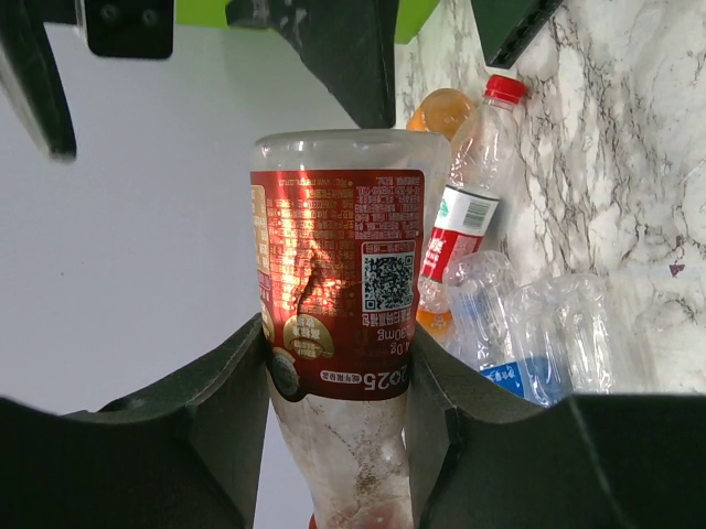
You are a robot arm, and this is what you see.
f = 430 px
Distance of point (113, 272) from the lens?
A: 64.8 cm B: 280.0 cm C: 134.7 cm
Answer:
A
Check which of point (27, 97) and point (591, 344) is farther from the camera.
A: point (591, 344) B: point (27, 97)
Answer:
A
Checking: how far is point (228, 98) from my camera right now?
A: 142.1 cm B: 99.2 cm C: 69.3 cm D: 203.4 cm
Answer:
C
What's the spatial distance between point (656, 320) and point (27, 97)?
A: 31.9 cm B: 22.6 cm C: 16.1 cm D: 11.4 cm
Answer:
A
